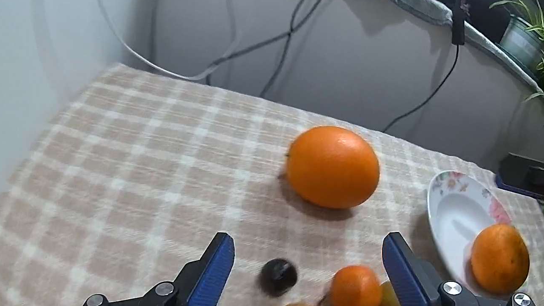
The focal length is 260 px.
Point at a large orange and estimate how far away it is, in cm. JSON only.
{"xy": [333, 166], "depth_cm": 18.2}
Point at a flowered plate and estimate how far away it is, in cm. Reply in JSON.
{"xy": [453, 213], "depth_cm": 26.4}
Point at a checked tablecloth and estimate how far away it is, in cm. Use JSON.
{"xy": [144, 162], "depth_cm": 18.0}
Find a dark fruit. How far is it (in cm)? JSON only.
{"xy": [278, 276], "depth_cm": 14.7}
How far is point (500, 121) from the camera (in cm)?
49.7
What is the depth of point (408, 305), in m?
0.08
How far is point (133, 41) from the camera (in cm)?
29.7
